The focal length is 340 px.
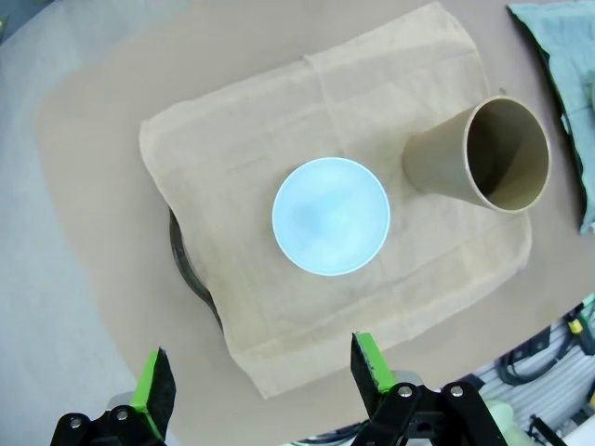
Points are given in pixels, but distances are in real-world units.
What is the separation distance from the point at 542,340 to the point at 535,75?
0.527 metres

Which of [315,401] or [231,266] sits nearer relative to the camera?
[231,266]

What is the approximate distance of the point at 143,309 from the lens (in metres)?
0.395

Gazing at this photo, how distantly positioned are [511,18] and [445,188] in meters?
0.327

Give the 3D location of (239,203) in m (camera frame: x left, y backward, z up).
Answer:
(0.055, -0.368, 0.029)

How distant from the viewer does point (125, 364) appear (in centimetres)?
41.0

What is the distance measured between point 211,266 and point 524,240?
15.38 inches

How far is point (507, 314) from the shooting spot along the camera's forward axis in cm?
39.8

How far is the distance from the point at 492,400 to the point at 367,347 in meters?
0.693

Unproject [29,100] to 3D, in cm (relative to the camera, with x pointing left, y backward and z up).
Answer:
(37.1, -35.2, 18.4)

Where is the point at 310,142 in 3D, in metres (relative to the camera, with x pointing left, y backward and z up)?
(-0.023, -0.359, 0.096)

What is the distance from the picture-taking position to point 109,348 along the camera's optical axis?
1.333 ft

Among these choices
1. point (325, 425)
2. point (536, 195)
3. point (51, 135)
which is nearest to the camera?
point (536, 195)

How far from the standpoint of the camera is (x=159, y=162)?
13.71 inches

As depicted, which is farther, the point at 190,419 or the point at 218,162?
the point at 190,419

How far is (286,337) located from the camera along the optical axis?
38.5 cm

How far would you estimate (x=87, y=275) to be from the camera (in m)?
0.390

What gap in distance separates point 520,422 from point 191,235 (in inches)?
33.73

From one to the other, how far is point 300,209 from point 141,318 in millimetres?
252

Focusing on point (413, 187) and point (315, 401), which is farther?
point (315, 401)

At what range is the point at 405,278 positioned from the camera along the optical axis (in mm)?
380

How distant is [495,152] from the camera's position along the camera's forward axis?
0.275 metres

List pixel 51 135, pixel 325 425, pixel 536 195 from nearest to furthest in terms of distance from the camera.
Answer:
pixel 536 195, pixel 51 135, pixel 325 425
